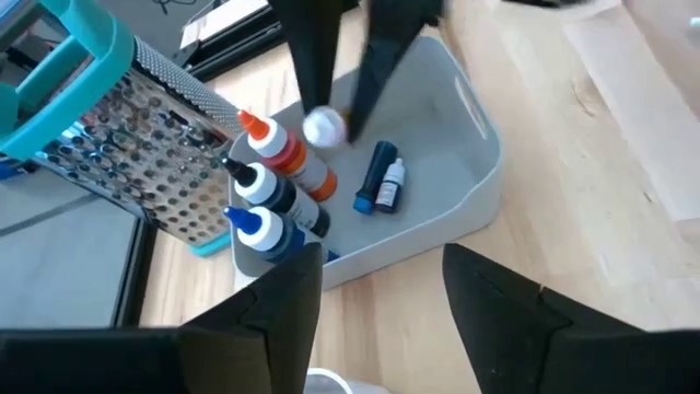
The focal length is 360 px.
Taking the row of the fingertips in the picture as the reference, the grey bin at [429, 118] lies above it.
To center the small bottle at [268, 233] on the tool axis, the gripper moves 65 mm left and 43 mm down.
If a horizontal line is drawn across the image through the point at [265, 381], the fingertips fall above it.
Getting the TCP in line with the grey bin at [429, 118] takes 56 mm right and 17 mm up.
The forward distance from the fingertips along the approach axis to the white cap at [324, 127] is 61 mm.
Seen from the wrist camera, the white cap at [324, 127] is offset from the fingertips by 23 mm left.
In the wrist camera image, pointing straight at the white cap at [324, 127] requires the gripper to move up.
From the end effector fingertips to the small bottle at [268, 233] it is 137 mm.
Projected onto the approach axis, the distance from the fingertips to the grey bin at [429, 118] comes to 220 mm.
